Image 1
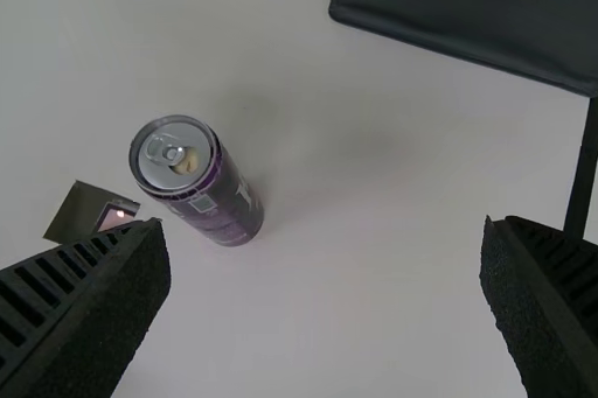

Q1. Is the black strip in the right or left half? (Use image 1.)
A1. right

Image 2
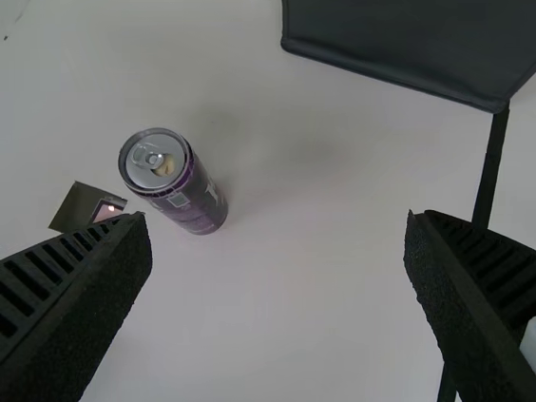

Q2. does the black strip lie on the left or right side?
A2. right

